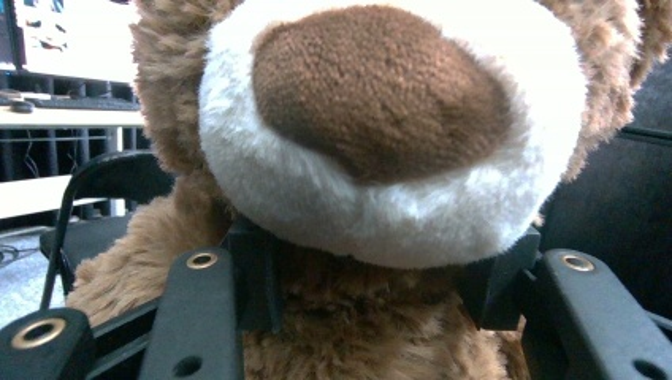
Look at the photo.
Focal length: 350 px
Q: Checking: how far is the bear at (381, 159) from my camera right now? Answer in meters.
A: 0.056 m
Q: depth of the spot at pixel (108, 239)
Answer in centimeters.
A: 104.0 cm
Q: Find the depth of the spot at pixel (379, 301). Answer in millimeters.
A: 85 mm
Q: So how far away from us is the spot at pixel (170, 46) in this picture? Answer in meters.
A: 0.073 m
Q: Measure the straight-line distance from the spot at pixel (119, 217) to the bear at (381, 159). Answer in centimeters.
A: 137.7 cm
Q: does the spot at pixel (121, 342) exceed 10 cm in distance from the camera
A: No
